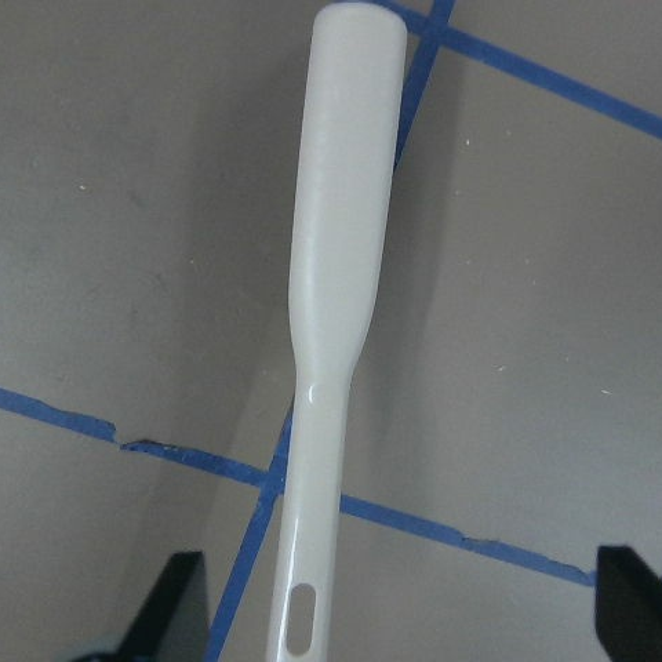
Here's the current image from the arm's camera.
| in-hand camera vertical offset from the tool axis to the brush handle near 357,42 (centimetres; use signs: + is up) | 16 |
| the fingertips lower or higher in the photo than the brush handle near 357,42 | lower |
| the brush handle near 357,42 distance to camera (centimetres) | 25 |
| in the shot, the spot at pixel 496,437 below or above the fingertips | above |
